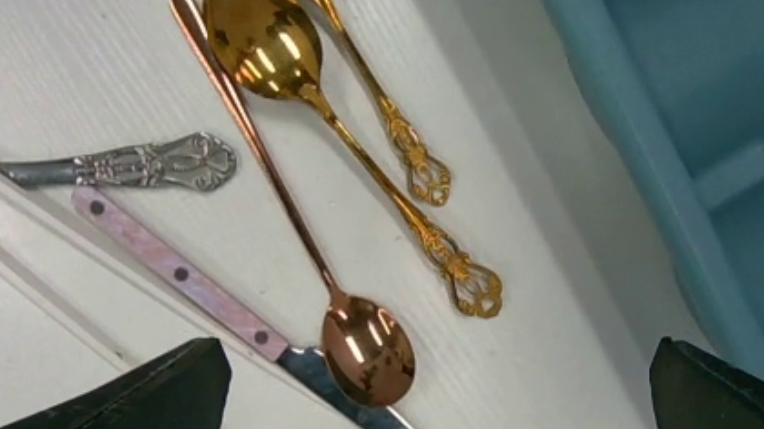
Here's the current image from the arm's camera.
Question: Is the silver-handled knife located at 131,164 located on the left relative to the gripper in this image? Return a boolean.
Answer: True

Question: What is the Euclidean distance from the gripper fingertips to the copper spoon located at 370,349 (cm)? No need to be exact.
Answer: ~18 cm

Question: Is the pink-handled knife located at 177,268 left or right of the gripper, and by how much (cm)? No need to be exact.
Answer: Left by 12 cm

